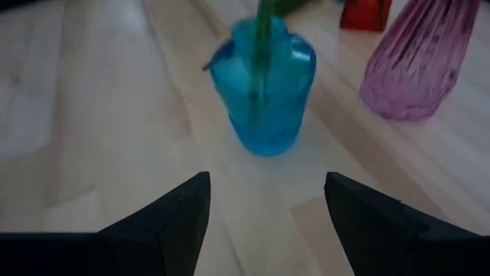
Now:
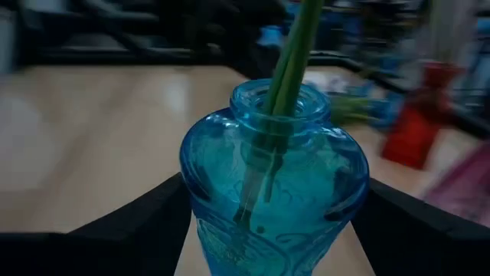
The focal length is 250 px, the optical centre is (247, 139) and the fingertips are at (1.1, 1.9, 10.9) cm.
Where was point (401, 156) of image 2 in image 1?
[360, 23]
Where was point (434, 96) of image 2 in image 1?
out of view
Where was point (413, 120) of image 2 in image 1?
out of view
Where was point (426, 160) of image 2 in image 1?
[385, 21]
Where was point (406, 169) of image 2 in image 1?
[367, 33]
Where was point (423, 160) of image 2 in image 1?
[382, 22]
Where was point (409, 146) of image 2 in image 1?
[367, 10]
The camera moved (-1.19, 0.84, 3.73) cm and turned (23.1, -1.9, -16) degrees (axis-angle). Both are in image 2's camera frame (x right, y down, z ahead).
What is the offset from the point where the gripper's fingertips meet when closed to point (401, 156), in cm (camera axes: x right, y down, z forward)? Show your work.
In image 1: (360, 23)
Lens distortion: small
With the camera's turn undone = (360, 23) rotated by (-23.1, 1.9, 16) degrees = (374, 163)
Parallax in x = 374 − 401 = -27 px
Pixels from centre = 374 − 247 = 127 px
Depth = (focal length × move right − pixels from centre × move ahead) / parallax = (250 × (-1.19) − 127 × 3.73) / (-27) = (-297.5 − 473.71) / (-27) = -771.21 / (-27) = 28.6 cm
Right of the camera ≈ 17.8 cm
Down from the camera ≈ 2.0 cm
From the fingertips = (right, down, depth) − fingertips = (17.8, 2.0, 28.6) − (1.1, 1.9, 10.9) = (16.7, 0.1, 17.7) cm
Between the fingers? no
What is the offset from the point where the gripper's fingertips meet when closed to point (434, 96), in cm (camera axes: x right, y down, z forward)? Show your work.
In image 1: out of view, so can't triangulate
Depth ≈ 25.2 cm
Right of the camera ≈ 19.1 cm
Down from the camera ≈ -4.3 cm
From the fingertips = (right, down, depth) − fingertips = (19.1, -4.3, 25.2) − (1.1, 1.9, 10.9) = (18.0, -6.2, 14.3) cm
Between the fingers? no
